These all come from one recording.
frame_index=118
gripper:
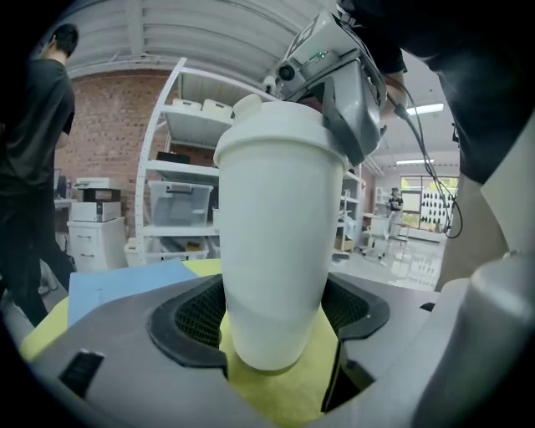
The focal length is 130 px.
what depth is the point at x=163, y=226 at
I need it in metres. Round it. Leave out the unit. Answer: 0.70
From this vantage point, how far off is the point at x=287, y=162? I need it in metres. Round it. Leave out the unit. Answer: 0.06
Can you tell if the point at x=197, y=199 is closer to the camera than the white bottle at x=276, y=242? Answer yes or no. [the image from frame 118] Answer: no
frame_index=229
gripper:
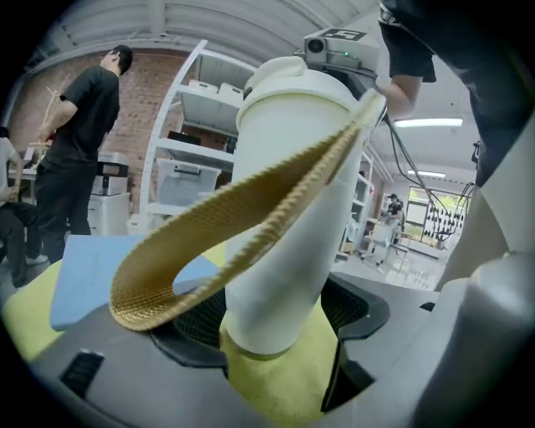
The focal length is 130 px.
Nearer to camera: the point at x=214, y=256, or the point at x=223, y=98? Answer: point at x=214, y=256
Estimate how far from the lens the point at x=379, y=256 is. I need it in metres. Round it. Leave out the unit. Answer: 2.05
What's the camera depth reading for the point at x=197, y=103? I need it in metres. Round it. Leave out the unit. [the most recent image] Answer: 0.74
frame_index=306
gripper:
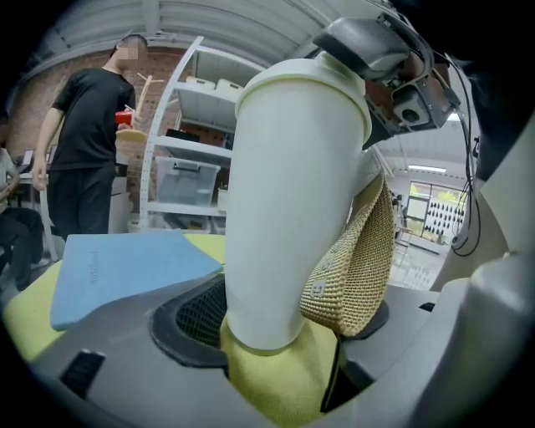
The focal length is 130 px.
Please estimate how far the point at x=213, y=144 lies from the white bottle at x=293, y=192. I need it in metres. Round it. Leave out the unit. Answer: 1.62
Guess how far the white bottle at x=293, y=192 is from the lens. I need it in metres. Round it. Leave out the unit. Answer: 0.05
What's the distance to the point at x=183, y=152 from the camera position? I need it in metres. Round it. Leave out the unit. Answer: 0.76
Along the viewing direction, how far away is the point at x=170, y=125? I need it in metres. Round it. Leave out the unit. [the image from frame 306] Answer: 1.01
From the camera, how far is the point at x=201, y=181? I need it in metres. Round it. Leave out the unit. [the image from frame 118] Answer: 1.06
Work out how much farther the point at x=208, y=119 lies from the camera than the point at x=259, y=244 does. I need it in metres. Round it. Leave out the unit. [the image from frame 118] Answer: 0.69
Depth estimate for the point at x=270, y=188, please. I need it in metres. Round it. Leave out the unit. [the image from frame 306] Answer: 0.05
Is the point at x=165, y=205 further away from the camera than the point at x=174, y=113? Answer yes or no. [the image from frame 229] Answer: no
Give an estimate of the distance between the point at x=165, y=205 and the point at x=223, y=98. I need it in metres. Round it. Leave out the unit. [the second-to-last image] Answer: 0.86
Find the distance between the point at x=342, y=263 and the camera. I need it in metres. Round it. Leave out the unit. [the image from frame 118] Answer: 1.75
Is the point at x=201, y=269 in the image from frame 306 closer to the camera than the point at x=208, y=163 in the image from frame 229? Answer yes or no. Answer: yes
